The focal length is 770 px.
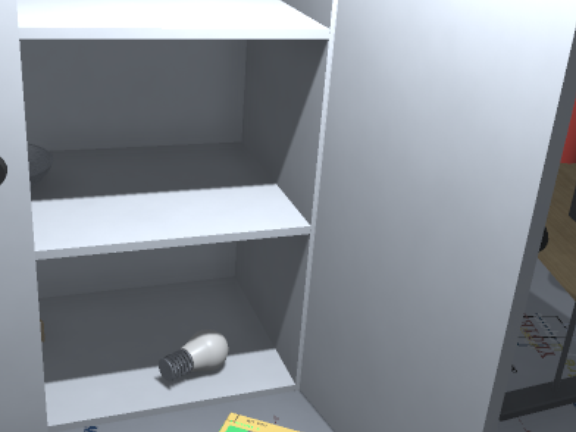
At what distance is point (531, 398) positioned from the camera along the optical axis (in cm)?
80.1

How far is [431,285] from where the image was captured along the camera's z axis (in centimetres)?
58.0

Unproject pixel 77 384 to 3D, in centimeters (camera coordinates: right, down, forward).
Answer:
(-21.1, 16.9, 77.8)

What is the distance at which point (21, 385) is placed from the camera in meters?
0.675

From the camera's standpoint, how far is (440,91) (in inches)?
21.20

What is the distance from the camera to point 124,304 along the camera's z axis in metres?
0.916

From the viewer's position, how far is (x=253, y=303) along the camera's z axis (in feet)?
3.031

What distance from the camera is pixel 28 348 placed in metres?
0.662

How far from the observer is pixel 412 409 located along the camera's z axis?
627mm

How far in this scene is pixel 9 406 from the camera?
2.231ft
